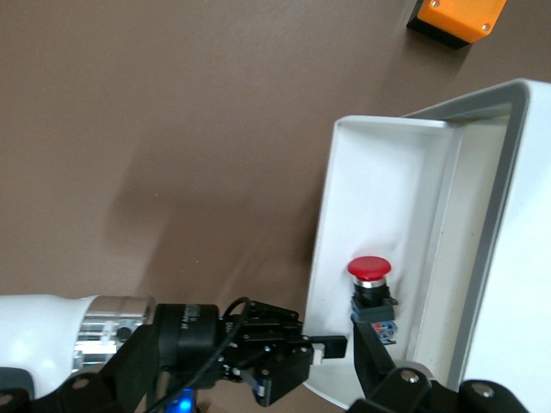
Find the pulled-out drawer and give the pixel. It may not be in the frame, in which case answer 'unknown'.
(379, 155)
Find a button and give the pixel. It may not be in the frame, in which case answer 'unknown'.
(370, 288)
What's the as-the-crow-flies distance from the spot at (453, 196) to the spot at (131, 129)?
Just about 15.5 inches.
